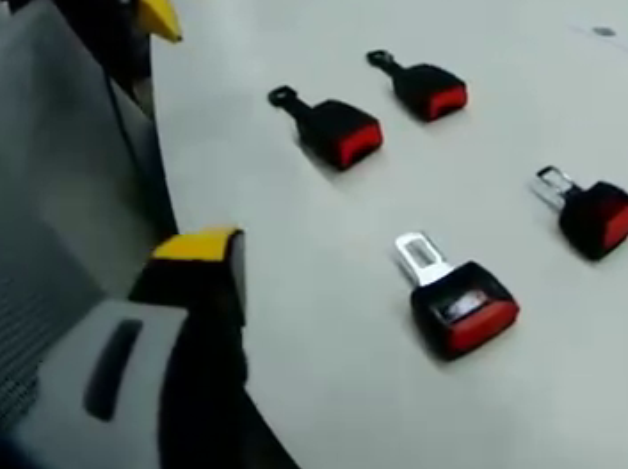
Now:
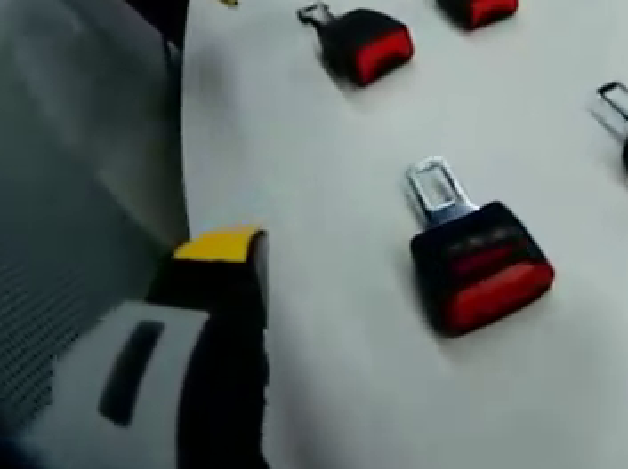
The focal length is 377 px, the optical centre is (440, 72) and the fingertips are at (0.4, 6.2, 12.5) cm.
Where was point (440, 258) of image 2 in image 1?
[437, 304]
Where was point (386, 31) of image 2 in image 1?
[360, 123]
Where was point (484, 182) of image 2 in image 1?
[455, 247]
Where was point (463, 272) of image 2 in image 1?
[455, 312]
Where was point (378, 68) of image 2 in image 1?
[354, 155]
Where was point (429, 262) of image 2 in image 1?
[426, 307]
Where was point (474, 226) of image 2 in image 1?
[456, 279]
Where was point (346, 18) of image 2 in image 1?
[319, 108]
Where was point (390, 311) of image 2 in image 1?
[396, 348]
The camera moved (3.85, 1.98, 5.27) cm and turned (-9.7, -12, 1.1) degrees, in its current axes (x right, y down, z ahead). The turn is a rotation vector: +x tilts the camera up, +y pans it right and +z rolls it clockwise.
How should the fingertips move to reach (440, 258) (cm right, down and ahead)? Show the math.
Same point in image 1: (437, 304)
Lens distortion: large, but it mostly cancels out here
Without the rotation = (437, 304) rotated by (9.7, 12, -1.1) degrees = (518, 226)
Disparity in x = 518 − 440 = 78 px
Pixels from centre = 518 − 440 = 78 px
Depth = (focal length × move right − pixels from centre × move ahead) / disparity = (377 × 3.85 − 78 × 5.27) / 78 = (1451.45 − 411.06) / 78 = 1040.39 / 78 = 13.3 cm
Right of the camera ≈ 0.0 cm
Down from the camera ≈ 7.2 cm
Offset = (right, down, depth) − fingertips = (0.0, 7.2, 13.3) − (0.4, 6.2, 12.5) = (-0.4, 1.0, 0.8) cm
Would the fingertips close on that exact spot? maybe
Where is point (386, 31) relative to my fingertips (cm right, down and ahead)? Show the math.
Same point in image 1: (360, 123)
Lens distortion: small
Without the rotation = (360, 123) rotated by (9.7, 12, -1.1) degrees = (441, 59)
Disparity in x = 441 − 386 = 55 px
Pixels from centre = 441 − 440 = 1 px
Depth = (focal length × move right − pixels from centre × move ahead) / disparity = (377 × 3.85 − 1 × 5.27) / 55 = (1451.45 − 5.27) / 55 = 1446.18 / 55 = 26.3 cm
Right of the camera = (x − centre x) × depth / focal length = (386 − 440) × 26.3 / 377 = -3.8 cm
Down from the camera = (y − centre y) × depth / focal length = (31 − 72) × 26.3 / 377 = -2.9 cm
Offset = (right, down, depth) − fingertips = (-3.8, -2.9, 26.3) − (0.4, 6.2, 12.5) = (-4.2, -9.1, 13.8) cm
Would the fingertips close on that exact spot? no
